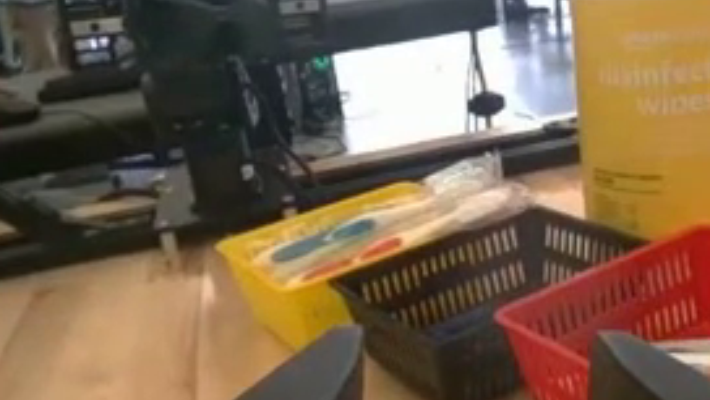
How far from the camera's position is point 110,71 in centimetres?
117.3

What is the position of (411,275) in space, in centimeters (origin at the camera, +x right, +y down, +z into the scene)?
(3.4, 4.5, 50.2)

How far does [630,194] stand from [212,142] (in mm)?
367

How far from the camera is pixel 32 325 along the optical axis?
0.630 meters

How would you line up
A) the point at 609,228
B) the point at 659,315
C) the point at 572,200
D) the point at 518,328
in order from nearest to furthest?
the point at 518,328 < the point at 659,315 < the point at 609,228 < the point at 572,200

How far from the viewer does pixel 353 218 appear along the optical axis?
0.555 metres

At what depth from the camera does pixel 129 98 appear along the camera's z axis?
1.124 m

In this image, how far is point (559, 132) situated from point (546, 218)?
1.069 feet

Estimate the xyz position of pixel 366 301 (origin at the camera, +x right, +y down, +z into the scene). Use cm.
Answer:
(0.7, 5.5, 46.0)

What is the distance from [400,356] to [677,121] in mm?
206

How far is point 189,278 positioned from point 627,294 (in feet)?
1.173

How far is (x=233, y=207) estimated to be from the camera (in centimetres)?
74.1

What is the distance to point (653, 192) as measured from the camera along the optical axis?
0.492 m

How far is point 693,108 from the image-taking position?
1.539 ft

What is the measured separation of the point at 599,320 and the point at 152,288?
1.185ft

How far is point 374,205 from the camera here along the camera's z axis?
0.591 m

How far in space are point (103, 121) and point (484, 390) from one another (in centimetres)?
74.6

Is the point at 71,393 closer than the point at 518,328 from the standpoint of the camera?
No

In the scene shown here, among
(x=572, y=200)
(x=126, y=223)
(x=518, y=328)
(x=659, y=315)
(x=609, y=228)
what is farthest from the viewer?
(x=126, y=223)

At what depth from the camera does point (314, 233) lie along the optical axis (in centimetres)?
55.3

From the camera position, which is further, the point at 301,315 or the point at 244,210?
the point at 244,210

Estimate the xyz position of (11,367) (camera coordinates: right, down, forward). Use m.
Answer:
(-0.224, 0.110, 0.569)

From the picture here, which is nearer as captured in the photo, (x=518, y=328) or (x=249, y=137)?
(x=518, y=328)
